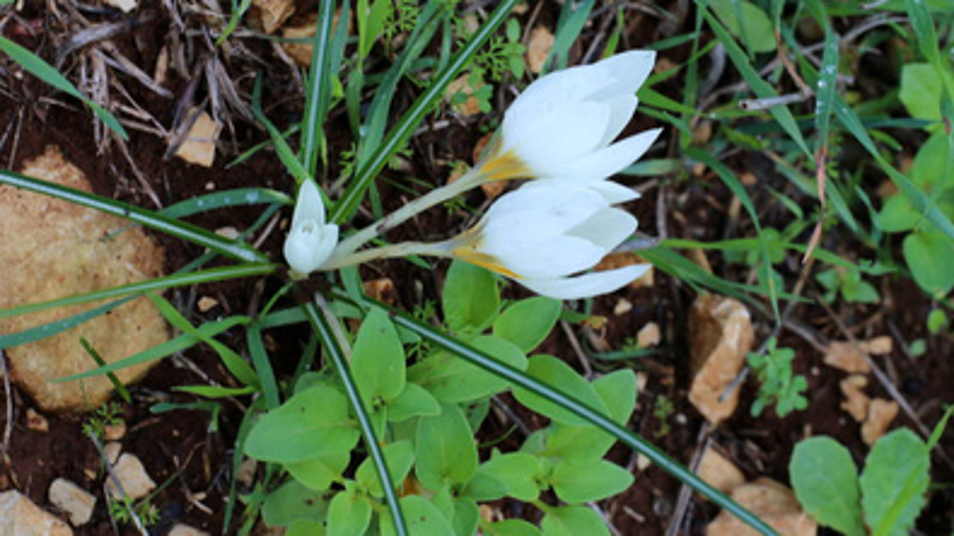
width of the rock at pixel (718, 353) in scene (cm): 1.3
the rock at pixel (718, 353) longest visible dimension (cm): 2.9
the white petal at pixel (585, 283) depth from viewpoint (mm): 285
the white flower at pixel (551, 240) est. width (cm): 2.0
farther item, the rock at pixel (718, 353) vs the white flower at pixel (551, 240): rock
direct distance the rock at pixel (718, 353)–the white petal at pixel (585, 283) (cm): 9.0
